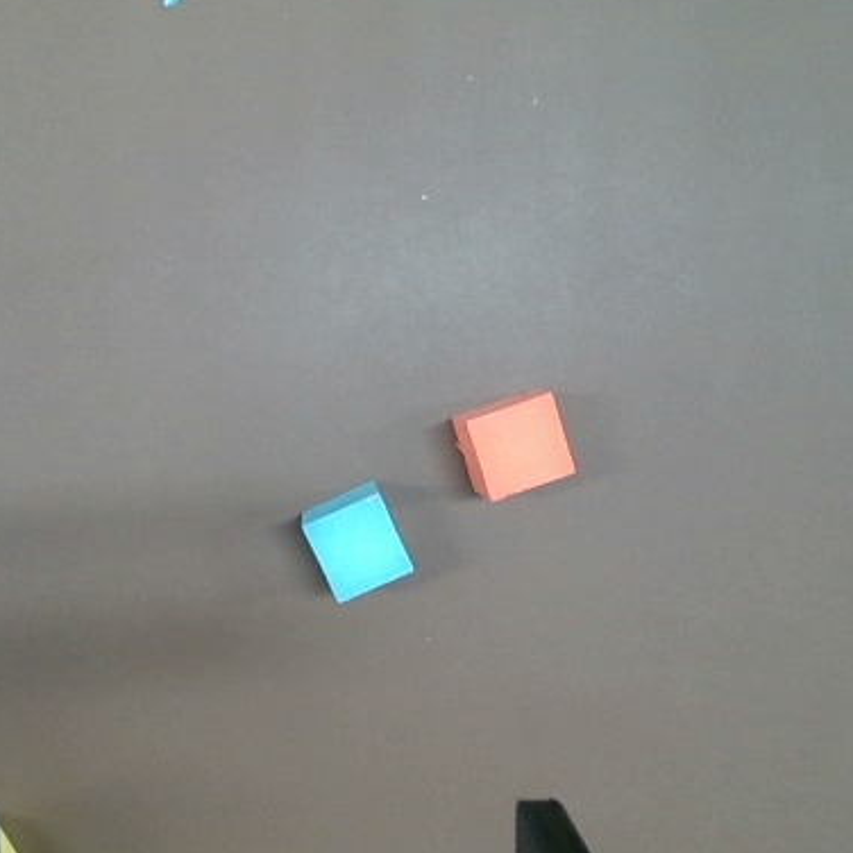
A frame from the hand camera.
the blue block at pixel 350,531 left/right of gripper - right
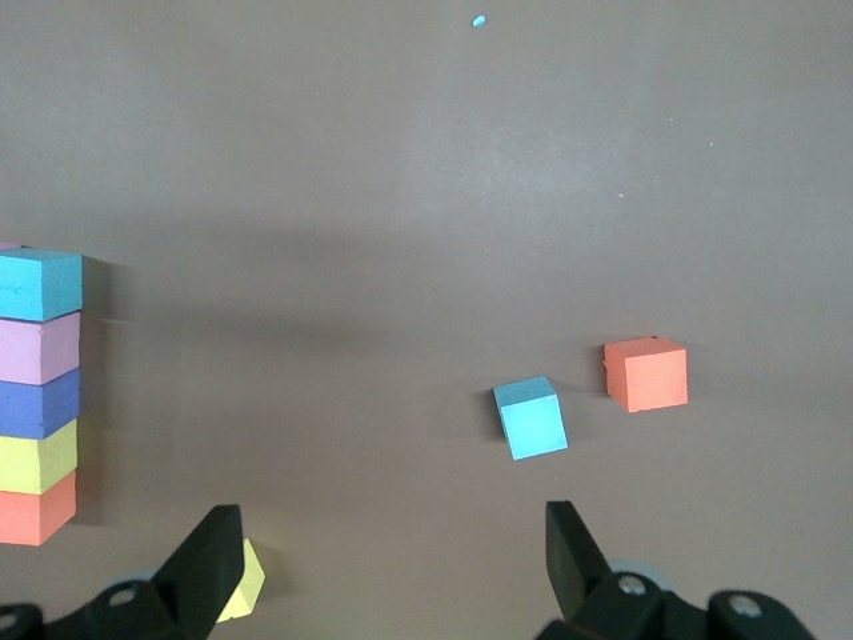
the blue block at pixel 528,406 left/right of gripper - right
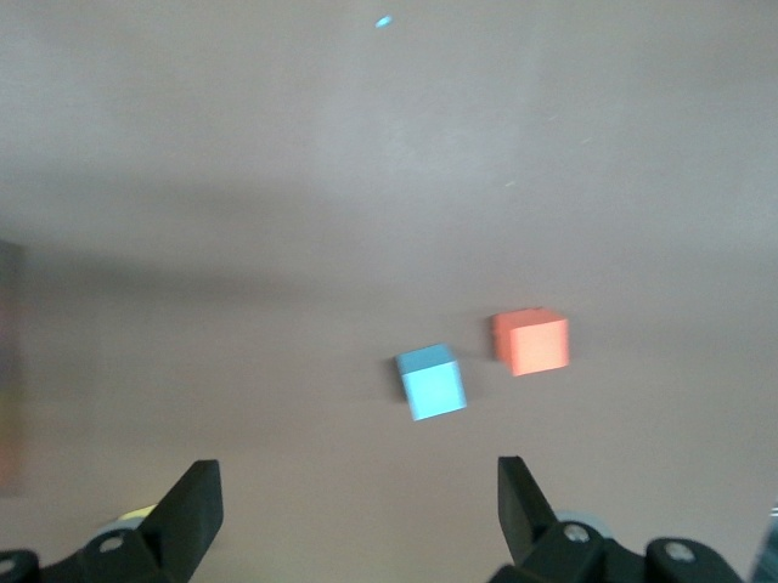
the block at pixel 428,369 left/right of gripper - right
